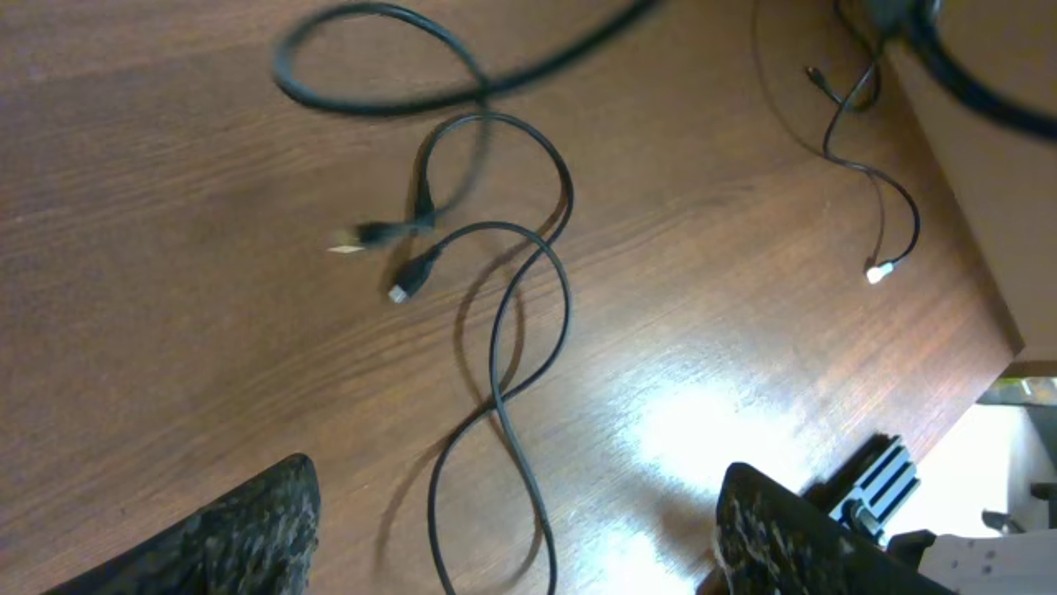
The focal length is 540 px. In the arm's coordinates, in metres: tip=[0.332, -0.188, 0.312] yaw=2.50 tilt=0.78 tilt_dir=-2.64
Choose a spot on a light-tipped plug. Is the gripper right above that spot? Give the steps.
Light-tipped plug: pixel (413, 273)
Where the gripper would land: (354, 442)
Offset right in the picture ≈ 0.034 m
Offset up in the picture ≈ 0.129 m
Picture right, in the arm's axes = (cos(yaw), sin(yaw)) = (cos(2.50), sin(2.50)) = (-0.801, 0.598)
Picture up, in the arm's axes = (-sin(yaw), cos(yaw)) = (-0.598, -0.801)
Move = offset right · picture right + offset up · picture up = 0.034 · (-0.801, 0.598) + 0.129 · (-0.598, -0.801) = (-0.104, -0.083) m
Target = tip + move = (0.332, -0.188) + (-0.104, -0.083) = (0.228, -0.271) m
Length of the move = √((-0.104)² + (-0.083)²) = 0.133 m
Lined up (within 0.02 m)? 0.133 ≥ 0.02, so no
